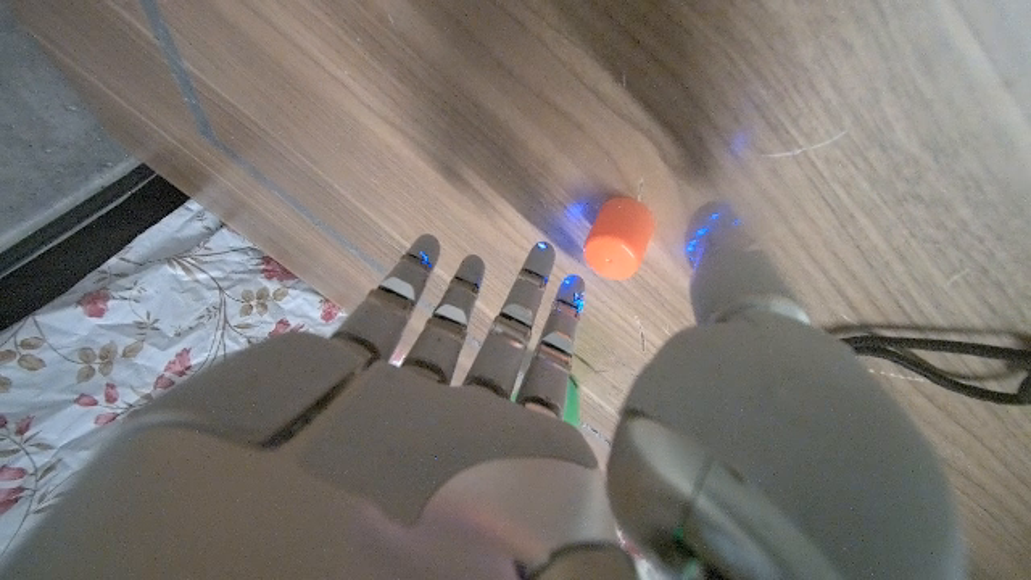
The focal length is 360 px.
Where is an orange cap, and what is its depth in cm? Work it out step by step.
Position in the image: (616, 236)
Opposite edges: (592, 226), (647, 249)
Size in the image = sqrt((647 - 592)^2 + (249 - 226)^2) = 60 px
Real size: about 2.5 cm
Distance from the camera = focal length * real size / size in the image = 360 * 2.5 / 60 = 15.0 cm
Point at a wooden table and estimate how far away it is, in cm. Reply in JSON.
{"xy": [405, 113], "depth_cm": 19.0}
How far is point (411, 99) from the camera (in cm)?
18.0
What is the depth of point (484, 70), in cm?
15.0
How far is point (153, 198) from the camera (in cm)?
54.2
